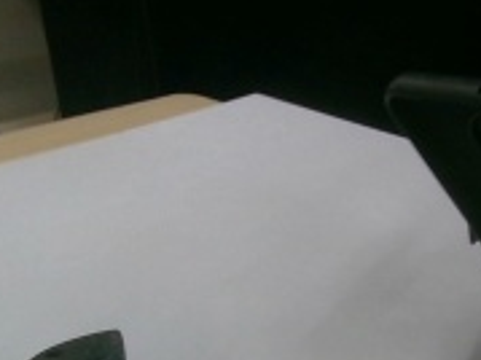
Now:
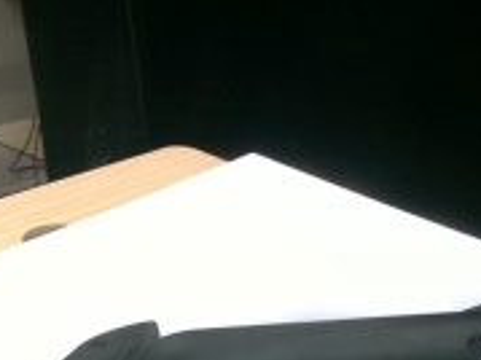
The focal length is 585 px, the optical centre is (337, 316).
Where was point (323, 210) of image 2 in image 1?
[320, 138]
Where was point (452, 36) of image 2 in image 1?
out of view
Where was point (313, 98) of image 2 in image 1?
[320, 69]
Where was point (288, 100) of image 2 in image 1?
[297, 74]
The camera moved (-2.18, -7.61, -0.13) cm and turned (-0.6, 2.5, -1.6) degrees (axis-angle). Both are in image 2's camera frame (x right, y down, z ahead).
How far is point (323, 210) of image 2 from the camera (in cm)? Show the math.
In image 1: (320, 138)
Lens distortion: small
With the camera's turn undone = (320, 138) rotated by (0.6, -2.5, 1.6) degrees = (299, 130)
Shift in y = 130 - 210 = -80 px
Pixels from centre = 130 - 316 = -186 px
Depth = (focal length * move down - pixels from centre * move ahead) / shift = (585 * (-7.61) - (-186) * (-0.13)) / (-80) = (-4451.85 - 24.18) / (-80) = -4476.03 / (-80) = 56.0 cm
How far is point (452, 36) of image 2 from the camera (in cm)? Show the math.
In image 1: out of view, so can't triangulate
Depth ~ 100.2 cm
